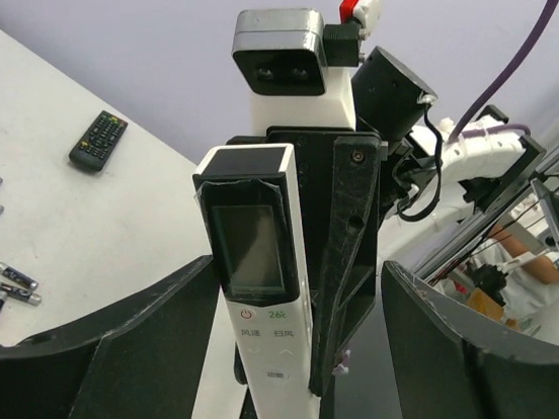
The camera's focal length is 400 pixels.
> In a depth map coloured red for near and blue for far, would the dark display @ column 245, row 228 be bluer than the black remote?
no
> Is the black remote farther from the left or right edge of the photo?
right
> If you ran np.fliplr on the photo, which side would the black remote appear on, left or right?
right
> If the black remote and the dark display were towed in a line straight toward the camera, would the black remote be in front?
no
